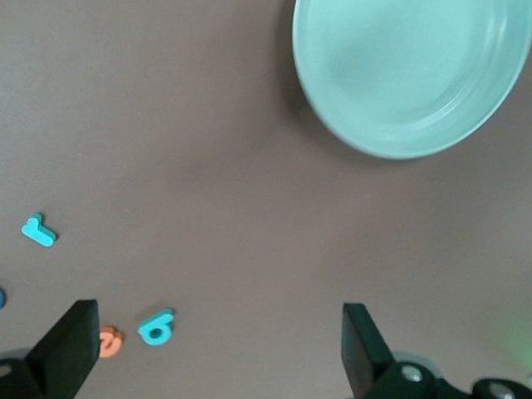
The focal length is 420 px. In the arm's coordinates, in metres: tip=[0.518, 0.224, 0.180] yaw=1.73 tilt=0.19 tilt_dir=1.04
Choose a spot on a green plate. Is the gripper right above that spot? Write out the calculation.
Green plate: at (414, 22)
Spot straight below the gripper: (201, 180)
Offset right in the image ≈ 0.174 m
Offset up in the image ≈ 0.123 m
Image right, in the arm's axes = (cos(yaw), sin(yaw)) = (cos(1.73), sin(1.73)) = (-0.159, 0.987)
Image up, in the arm's axes = (-sin(yaw), cos(yaw)) = (-0.987, -0.159)
Move = offset right × image right + offset up × image up = 0.174 × (-0.159, 0.987) + 0.123 × (-0.987, -0.159) = (-0.149, 0.152) m
Goal = tip + move = (0.518, 0.224) + (-0.149, 0.152) = (0.369, 0.376) m
Length of the move = √((-0.149)² + 0.152²) = 0.213 m
Lined up (within 0.02 m)? 0.213 ≥ 0.02, so no
